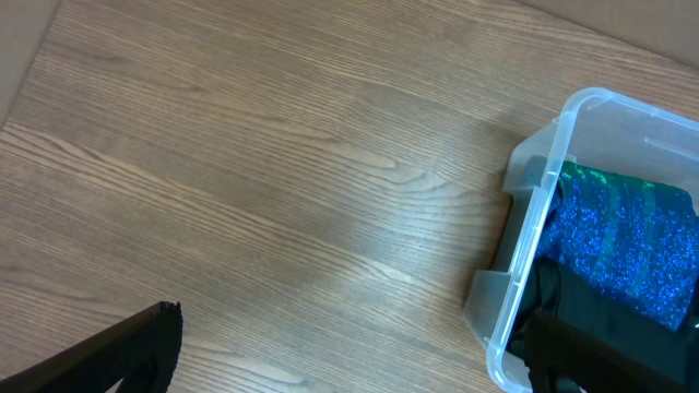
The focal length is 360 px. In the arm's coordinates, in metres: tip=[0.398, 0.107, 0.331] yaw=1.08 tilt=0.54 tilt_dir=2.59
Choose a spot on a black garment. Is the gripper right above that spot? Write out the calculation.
Black garment: pixel (659, 347)
Spot straight below the gripper: (340, 248)
Gap right in the image ≈ 0.320 m
Gap up in the image ≈ -0.092 m
Image right, in the arm's axes = (cos(yaw), sin(yaw)) = (cos(1.08), sin(1.08)) = (0.471, 0.882)
Image up, in the arm's axes = (-sin(yaw), cos(yaw)) = (-0.882, 0.471)
Move = gap right × image right + gap up × image up = 0.320 × (0.471, 0.882) + (-0.092) × (-0.882, 0.471) = (0.232, 0.239) m
Goal = tip + move = (0.398, 0.107) + (0.232, 0.239) = (0.630, 0.346) m
Length of the move = √(0.232² + 0.239²) = 0.333 m
Lined up (within 0.02 m)? 0.333 ≥ 0.02, so no
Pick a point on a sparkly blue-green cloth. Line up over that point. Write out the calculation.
Sparkly blue-green cloth: pixel (619, 234)
Spot straight below the gripper: (340, 248)
Gap right in the image ≈ 0.300 m
Gap up in the image ≈ 0.021 m
Image right, in the arm's axes = (cos(yaw), sin(yaw)) = (cos(1.08), sin(1.08)) = (0.471, 0.882)
Image up, in the arm's axes = (-sin(yaw), cos(yaw)) = (-0.882, 0.471)
Move = gap right × image right + gap up × image up = 0.300 × (0.471, 0.882) + 0.021 × (-0.882, 0.471) = (0.123, 0.274) m
Goal = tip + move = (0.398, 0.107) + (0.123, 0.274) = (0.521, 0.381) m
Length of the move = √(0.123² + 0.274²) = 0.300 m
Lined up before moving (within 0.02 m)? 0.300 ≥ 0.02, so no
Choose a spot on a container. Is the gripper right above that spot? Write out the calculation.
Container: pixel (613, 134)
Spot straight below the gripper: (340, 248)
Gap right in the image ≈ 0.275 m
Gap up in the image ≈ 0.122 m
Image right, in the arm's axes = (cos(yaw), sin(yaw)) = (cos(1.08), sin(1.08)) = (0.471, 0.882)
Image up, in the arm's axes = (-sin(yaw), cos(yaw)) = (-0.882, 0.471)
Move = gap right × image right + gap up × image up = 0.275 × (0.471, 0.882) + 0.122 × (-0.882, 0.471) = (0.022, 0.300) m
Goal = tip + move = (0.398, 0.107) + (0.022, 0.300) = (0.420, 0.407) m
Length of the move = √(0.022² + 0.300²) = 0.301 m
Lined up (within 0.02 m)? 0.301 ≥ 0.02, so no
